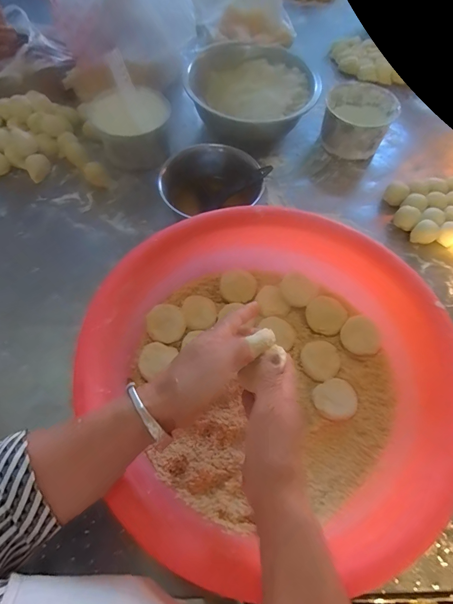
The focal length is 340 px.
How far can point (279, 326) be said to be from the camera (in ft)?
1.701

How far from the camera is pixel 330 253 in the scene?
1.670ft

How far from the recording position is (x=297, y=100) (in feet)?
2.380

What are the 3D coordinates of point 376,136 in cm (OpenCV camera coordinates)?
(30.2, -33.2, 69.1)

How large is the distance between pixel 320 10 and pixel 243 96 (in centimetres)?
54.1

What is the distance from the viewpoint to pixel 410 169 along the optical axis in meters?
0.745

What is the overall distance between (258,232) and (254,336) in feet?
0.662

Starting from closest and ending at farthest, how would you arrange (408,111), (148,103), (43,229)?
(43,229)
(148,103)
(408,111)

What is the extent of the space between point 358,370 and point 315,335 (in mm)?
78

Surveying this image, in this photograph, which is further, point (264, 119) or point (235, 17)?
point (235, 17)

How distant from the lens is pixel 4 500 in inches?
10.47

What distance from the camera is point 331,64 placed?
0.900 metres

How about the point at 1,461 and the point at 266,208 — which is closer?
the point at 1,461

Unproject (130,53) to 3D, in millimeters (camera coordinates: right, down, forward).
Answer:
(-193, -502, 695)

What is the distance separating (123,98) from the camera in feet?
2.232

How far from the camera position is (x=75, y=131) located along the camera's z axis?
29.02 inches

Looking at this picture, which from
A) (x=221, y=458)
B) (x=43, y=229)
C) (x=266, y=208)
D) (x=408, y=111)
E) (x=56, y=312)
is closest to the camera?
(x=221, y=458)

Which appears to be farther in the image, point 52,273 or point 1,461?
point 52,273

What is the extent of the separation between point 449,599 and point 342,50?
112.0 centimetres

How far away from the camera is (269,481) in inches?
10.59

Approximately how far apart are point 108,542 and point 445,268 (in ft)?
2.261

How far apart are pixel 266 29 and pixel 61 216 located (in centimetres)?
71.6

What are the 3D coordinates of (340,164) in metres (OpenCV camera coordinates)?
(0.249, -0.299, 0.749)
